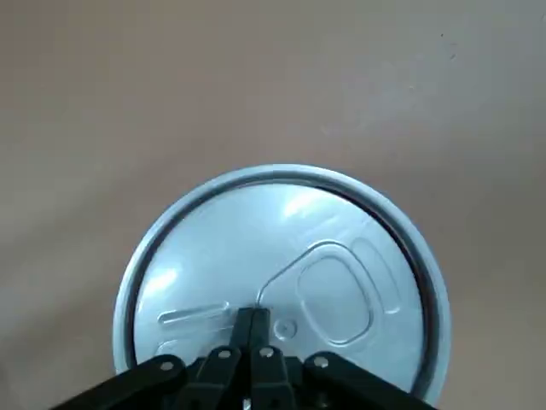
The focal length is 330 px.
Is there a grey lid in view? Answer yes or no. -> Yes.
